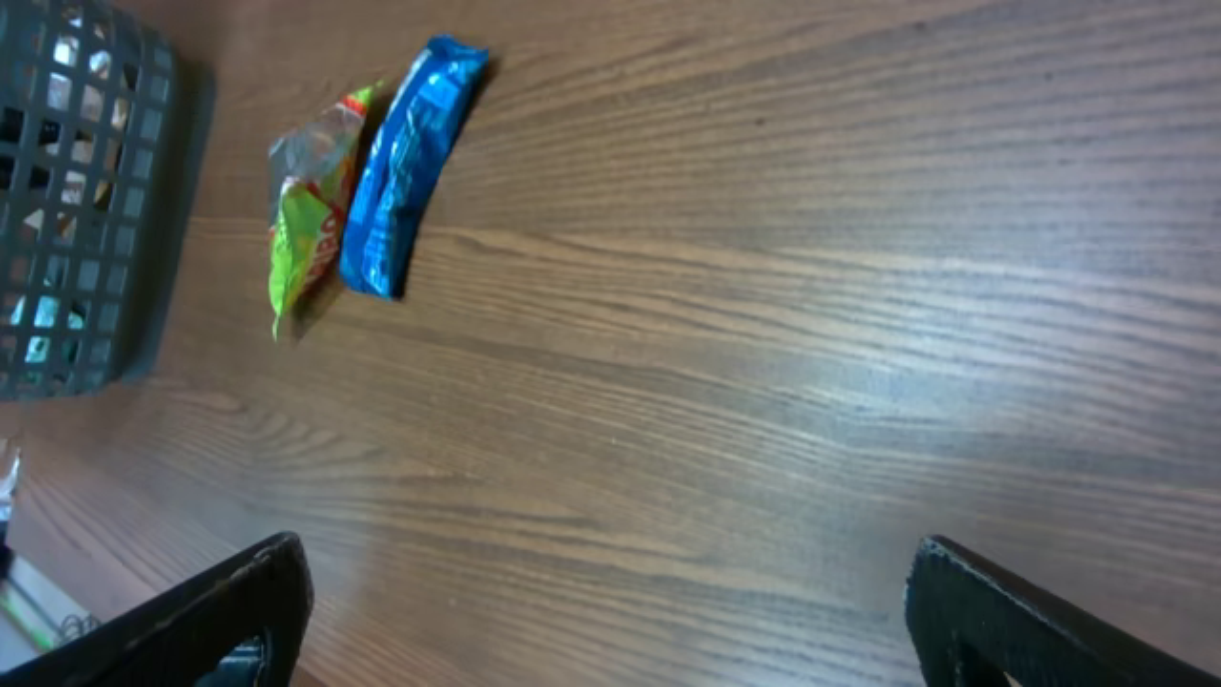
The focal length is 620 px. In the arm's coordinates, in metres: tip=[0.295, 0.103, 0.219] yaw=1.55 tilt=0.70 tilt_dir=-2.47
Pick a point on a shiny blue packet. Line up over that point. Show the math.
Shiny blue packet: at (413, 142)
Going straight down, the gripper lands at: (834, 454)
Error right in the image ≈ -0.264 m
Error up in the image ≈ 0.199 m
Image right, in the arm's axes = (cos(yaw), sin(yaw)) = (cos(1.55), sin(1.55)) = (0.021, 1.000)
Image up, in the arm's axes = (-sin(yaw), cos(yaw)) = (-1.000, 0.021)
Move = error right · image right + error up · image up = -0.264 · (0.021, 1.000) + 0.199 · (-1.000, 0.021) = (-0.205, -0.260) m
Goal = tip + move = (0.295, 0.103) + (-0.205, -0.260) = (0.090, -0.157) m
Distance to move = √((-0.205)² + (-0.260)²) = 0.331 m
Lined up before the move (within 0.02 m)? 0.331 ≥ 0.02, so no
